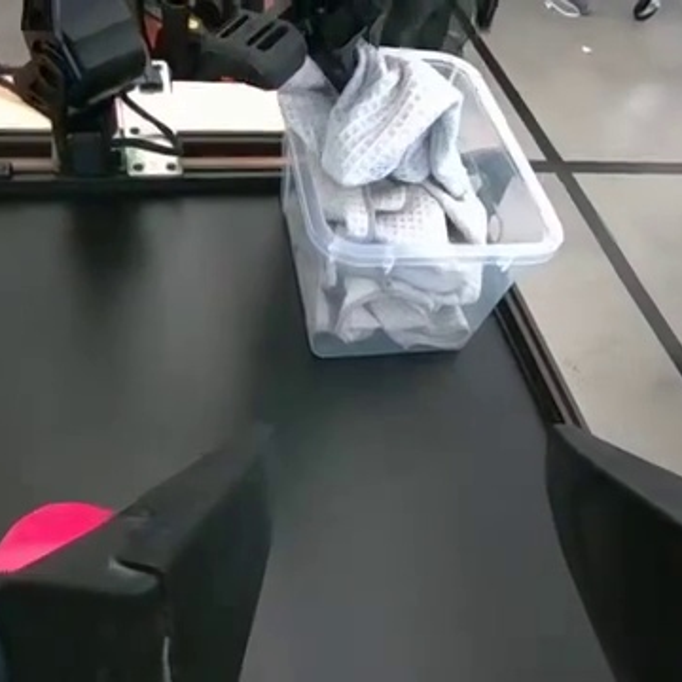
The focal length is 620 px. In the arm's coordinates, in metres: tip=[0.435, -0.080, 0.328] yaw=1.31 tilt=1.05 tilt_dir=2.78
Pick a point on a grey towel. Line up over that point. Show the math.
Grey towel: pixel (393, 103)
Where the gripper would land: below the image
Error right in the image ≈ 0.031 m
Error up in the image ≈ 0.322 m
Image right, in the arm's axes = (cos(yaw), sin(yaw)) = (cos(1.31), sin(1.31)) = (0.258, 0.966)
Image up, in the arm's axes = (-sin(yaw), cos(yaw)) = (-0.966, 0.258)
Move = error right × image right + error up × image up = 0.031 × (0.258, 0.966) + 0.322 × (-0.966, 0.258) = (-0.303, 0.113) m
Target = tip + move = (0.435, -0.080) + (-0.303, 0.113) = (0.132, 0.033) m
Distance to move = √((-0.303)² + 0.113²) = 0.323 m
Lined up before the move (within 0.02 m)? 0.323 ≥ 0.02, so no
